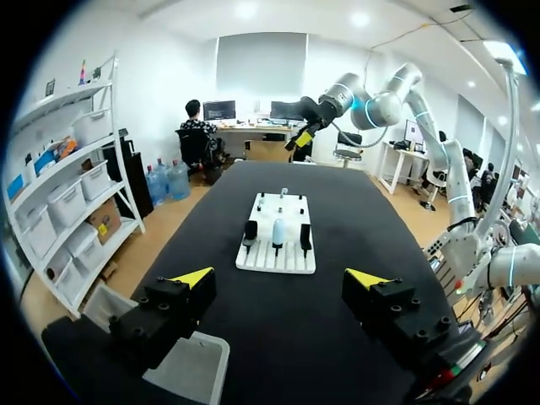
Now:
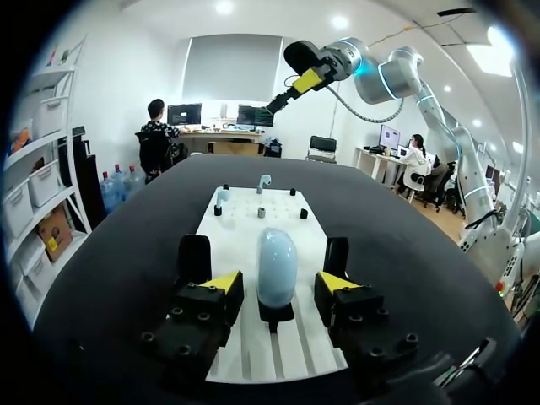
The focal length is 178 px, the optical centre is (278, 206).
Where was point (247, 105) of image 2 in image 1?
[279, 100]
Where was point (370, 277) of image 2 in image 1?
[326, 245]
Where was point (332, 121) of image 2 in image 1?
hidden
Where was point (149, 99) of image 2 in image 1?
[186, 100]
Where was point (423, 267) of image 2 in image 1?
[365, 247]
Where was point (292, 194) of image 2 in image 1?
[300, 198]
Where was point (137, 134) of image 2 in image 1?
[177, 131]
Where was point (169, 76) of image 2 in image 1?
[201, 71]
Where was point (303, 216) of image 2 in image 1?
[301, 212]
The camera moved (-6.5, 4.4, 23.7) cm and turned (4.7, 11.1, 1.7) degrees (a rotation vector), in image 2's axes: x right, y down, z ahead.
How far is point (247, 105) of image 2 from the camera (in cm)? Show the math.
Same point in image 1: (279, 100)
Lens distortion: too large to triangulate
Depth ~ 239.9 cm
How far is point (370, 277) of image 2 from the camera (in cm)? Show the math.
Same point in image 1: (326, 245)
Lens distortion: too large to triangulate
Depth ~ 16.5 cm
